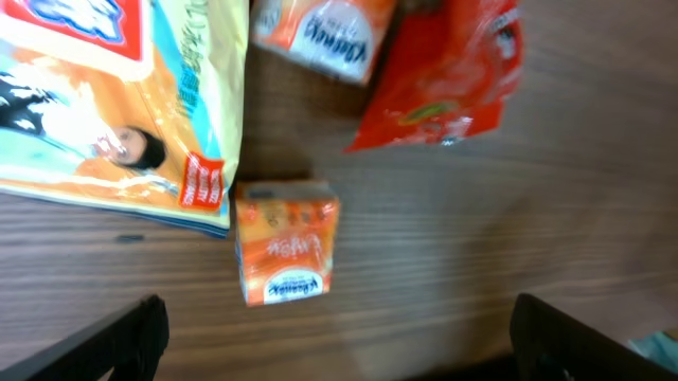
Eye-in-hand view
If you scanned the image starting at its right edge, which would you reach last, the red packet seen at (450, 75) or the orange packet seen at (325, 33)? The orange packet
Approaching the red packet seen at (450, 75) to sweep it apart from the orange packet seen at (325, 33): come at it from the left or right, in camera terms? Left
